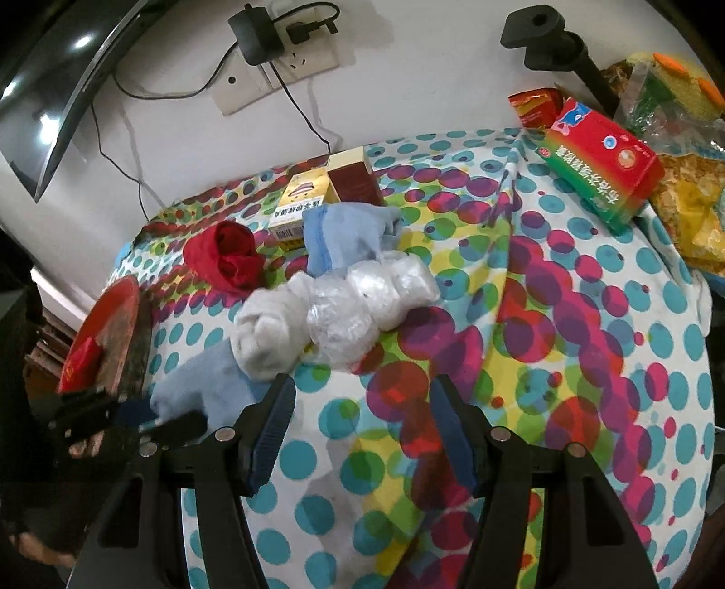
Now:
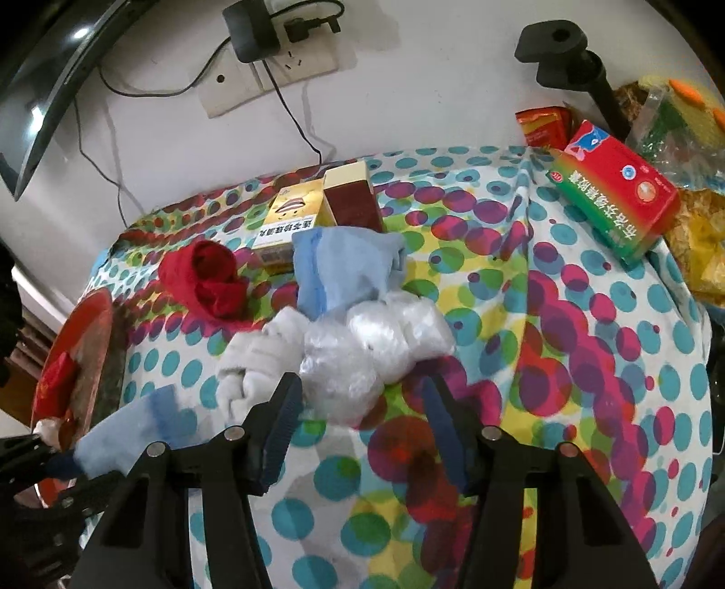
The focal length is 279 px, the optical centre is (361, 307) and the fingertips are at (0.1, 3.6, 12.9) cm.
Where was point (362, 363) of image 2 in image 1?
[358, 308]
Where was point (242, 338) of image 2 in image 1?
[257, 293]
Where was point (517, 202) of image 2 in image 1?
[505, 176]
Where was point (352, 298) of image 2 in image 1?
[352, 260]
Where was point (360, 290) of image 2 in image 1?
[359, 253]
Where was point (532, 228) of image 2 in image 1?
[520, 199]
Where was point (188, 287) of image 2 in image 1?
[212, 261]
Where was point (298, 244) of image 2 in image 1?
[307, 219]
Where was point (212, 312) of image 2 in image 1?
[233, 282]
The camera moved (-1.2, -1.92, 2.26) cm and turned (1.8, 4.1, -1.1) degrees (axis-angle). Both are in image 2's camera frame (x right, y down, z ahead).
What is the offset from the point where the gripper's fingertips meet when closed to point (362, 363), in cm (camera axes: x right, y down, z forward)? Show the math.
Match in image 1: (358, 308)
Lens distortion: small
Without the rotation = (358, 308) rotated by (-1.8, -4.1, 1.1) degrees = (338, 317)
Shift in y = 317 - 363 = -46 px
Pixels from centre = 317 - 307 = 10 px
Depth = (focal length * move down - pixels from centre * move ahead) / shift = (279 * (-1.92) - 10 * 2.26) / (-46) = (-535.68 - 22.6) / (-46) = -558.28 / (-46) = 12.1 cm
Right of the camera = (x - centre x) * depth / focal length = (362 - 361) * 12.1 / 279 = 0.0 cm
Down from the camera = (y - centre y) * depth / focal length = (363 - 307) * 12.1 / 279 = 2.4 cm
Offset = (right, down, depth) - fingertips = (0.0, 2.4, 12.1) - (0.1, 3.6, 12.9) = (-0.1, -1.2, -0.8) cm
Between the fingers? maybe
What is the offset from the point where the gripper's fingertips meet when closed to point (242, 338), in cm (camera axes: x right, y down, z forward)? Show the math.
Match in image 1: (257, 293)
Lens distortion: small
Without the rotation = (257, 293) rotated by (-1.8, -4.1, 1.1) degrees = (234, 299)
Shift in y = 299 - 338 = -39 px
Pixels from centre = 299 - 307 = -8 px
Depth = (focal length * move down - pixels from centre * move ahead) / shift = (279 * (-1.92) - (-8) * 2.26) / (-39) = (-535.68 - (-18.08)) / (-39) = -517.6 / (-39) = 13.3 cm
Right of the camera ~ -6.1 cm
Down from the camera ~ 1.6 cm
Offset = (right, down, depth) - fingertips = (-6.1, 1.6, 13.3) - (0.1, 3.6, 12.9) = (-6.2, -2.0, 0.4) cm
Between the fingers? no
